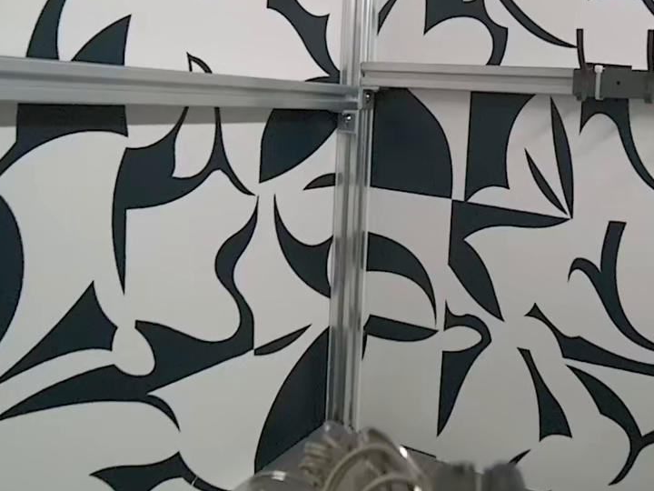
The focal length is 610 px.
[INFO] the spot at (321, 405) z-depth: 904 mm.
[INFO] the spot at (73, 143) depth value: 565 mm.
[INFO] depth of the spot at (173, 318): 679 mm.
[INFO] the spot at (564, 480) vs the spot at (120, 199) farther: The spot at (564, 480).
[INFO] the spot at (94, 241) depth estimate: 599 mm.
